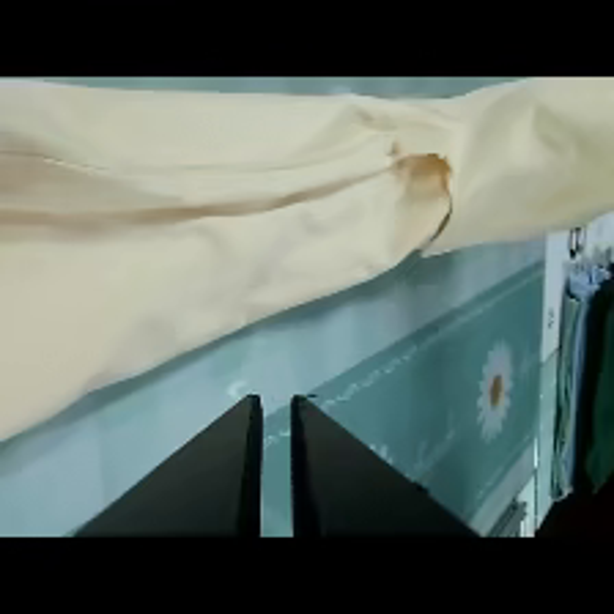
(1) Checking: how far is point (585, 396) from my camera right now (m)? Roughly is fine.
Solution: about 1.06 m
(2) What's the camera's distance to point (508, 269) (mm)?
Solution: about 752 mm
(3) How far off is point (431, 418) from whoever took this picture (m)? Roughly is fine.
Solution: about 0.61 m
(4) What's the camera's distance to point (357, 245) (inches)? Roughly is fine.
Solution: about 17 in
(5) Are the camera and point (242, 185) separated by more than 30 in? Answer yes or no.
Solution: no
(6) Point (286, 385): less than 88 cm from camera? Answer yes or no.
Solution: yes
